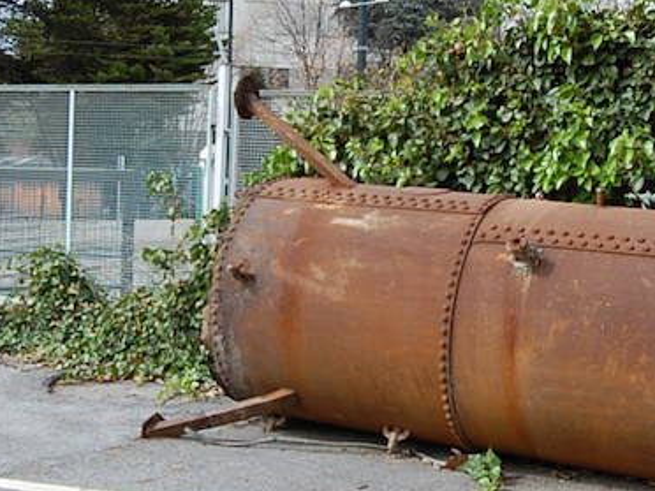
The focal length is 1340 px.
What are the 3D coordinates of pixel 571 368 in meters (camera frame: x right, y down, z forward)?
(1.16, 0.58, 6.39)

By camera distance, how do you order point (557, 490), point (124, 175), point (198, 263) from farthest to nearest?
point (124, 175) > point (198, 263) > point (557, 490)

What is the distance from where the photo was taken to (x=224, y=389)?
25.8 feet

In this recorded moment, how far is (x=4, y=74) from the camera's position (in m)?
34.0

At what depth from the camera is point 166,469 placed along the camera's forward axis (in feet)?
23.0

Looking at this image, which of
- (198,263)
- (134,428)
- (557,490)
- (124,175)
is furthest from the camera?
(124,175)

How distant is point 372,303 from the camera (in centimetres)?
703

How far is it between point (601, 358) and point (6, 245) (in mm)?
8088

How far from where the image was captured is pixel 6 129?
522 inches

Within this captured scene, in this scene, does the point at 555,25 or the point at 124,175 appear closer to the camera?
the point at 555,25

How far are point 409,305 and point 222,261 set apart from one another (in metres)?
1.28

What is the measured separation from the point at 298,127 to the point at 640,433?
12.7 feet

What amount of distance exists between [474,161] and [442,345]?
186cm

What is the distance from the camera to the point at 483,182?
27.1ft

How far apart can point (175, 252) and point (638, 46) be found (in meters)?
4.07

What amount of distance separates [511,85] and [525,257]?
193 centimetres

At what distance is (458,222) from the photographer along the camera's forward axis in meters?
7.02

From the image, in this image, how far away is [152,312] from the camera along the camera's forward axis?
33.6 feet

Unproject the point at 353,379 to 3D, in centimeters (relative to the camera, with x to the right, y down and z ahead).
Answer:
(14, 72, 720)

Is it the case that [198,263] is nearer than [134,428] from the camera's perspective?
No

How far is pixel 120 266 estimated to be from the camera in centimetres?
1189

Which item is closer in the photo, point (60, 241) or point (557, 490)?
point (557, 490)

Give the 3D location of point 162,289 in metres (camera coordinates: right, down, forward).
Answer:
(-1.27, 0.34, 10.32)
